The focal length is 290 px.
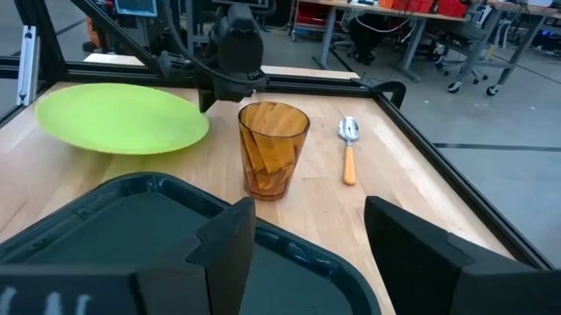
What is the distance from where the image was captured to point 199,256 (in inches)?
2.40

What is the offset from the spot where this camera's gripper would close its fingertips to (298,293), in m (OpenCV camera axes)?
(0.006, 0.115, 0.170)

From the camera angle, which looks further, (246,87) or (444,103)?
(444,103)

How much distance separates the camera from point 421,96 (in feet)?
9.514

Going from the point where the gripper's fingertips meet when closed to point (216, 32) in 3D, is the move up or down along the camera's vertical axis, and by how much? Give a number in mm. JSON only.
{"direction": "up", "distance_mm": 204}

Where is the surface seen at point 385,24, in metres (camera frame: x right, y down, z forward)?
(1.151, -1.502, 3.126)

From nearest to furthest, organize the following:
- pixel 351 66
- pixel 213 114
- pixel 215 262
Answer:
1. pixel 215 262
2. pixel 213 114
3. pixel 351 66

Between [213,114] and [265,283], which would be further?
[213,114]

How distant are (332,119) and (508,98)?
3.596 m

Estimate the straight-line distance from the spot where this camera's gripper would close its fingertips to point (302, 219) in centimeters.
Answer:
25.8

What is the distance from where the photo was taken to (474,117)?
2641mm

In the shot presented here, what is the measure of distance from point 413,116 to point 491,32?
1.426 metres

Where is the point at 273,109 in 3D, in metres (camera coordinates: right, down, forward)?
(-0.012, -0.065, 0.374)

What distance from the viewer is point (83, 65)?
2.022 ft

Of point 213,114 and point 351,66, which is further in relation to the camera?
point 351,66

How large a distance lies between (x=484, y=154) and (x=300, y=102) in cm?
212.1

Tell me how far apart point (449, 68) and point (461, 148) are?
2018 millimetres

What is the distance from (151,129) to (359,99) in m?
0.472

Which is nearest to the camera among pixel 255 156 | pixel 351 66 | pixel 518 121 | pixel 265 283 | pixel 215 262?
pixel 215 262

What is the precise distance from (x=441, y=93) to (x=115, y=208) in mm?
3400

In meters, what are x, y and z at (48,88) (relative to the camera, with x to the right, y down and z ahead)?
(-0.457, -0.137, 0.549)

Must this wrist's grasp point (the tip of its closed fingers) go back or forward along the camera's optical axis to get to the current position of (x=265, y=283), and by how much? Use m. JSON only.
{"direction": "forward", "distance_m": 0.174}

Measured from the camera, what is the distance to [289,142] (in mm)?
316

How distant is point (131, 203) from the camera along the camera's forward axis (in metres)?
0.344

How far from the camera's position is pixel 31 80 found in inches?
19.85

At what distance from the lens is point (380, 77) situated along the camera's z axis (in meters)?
3.128

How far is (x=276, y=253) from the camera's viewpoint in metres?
0.312
